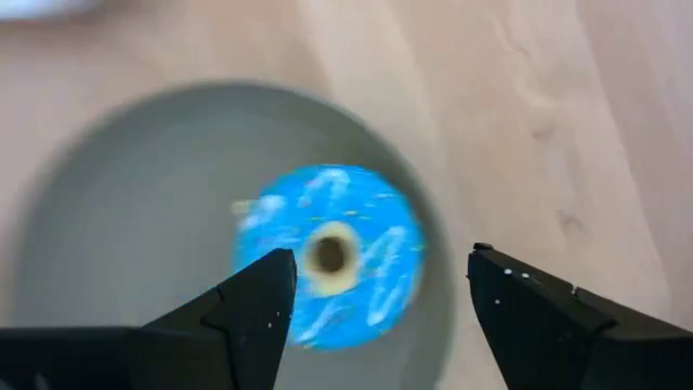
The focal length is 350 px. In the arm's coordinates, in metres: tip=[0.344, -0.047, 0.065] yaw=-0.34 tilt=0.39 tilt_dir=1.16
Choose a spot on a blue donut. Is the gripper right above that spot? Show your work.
Blue donut: pixel (323, 194)
Spot straight below the gripper: (372, 244)
Offset right in the image: about -0.020 m
Offset up in the image: about 0.021 m
Image right, in the arm's axes = (cos(yaw), sin(yaw)) = (cos(-0.34), sin(-0.34)) = (0.943, -0.333)
Image up, in the arm's axes = (-sin(yaw), cos(yaw)) = (0.333, 0.943)
Move = offset right * image right + offset up * image up = -0.020 * (0.943, -0.333) + 0.021 * (0.333, 0.943) = (-0.012, 0.026) m
Goal = tip + move = (0.344, -0.047) + (-0.012, 0.026) = (0.332, -0.021) m
Length of the move = sqrt((-0.012)^2 + 0.026^2) = 0.029 m
Lined up (within 0.02 m)? 0.029 >= 0.02, so no
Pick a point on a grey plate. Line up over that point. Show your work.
Grey plate: pixel (126, 244)
Spot straight below the gripper: (372, 244)
Offset right in the image: about -0.113 m
Offset up in the image: about -0.003 m
Image right, in the arm's axes = (cos(yaw), sin(yaw)) = (cos(-0.34), sin(-0.34)) = (0.943, -0.333)
Image up, in the arm's axes = (-sin(yaw), cos(yaw)) = (0.333, 0.943)
Move = offset right * image right + offset up * image up = -0.113 * (0.943, -0.333) + (-0.003) * (0.333, 0.943) = (-0.108, 0.035) m
Goal = tip + move = (0.344, -0.047) + (-0.108, 0.035) = (0.236, -0.012) m
Length of the move = sqrt((-0.108)^2 + 0.035^2) = 0.114 m
Already lined up (within 0.02 m)? 0.114 >= 0.02, so no
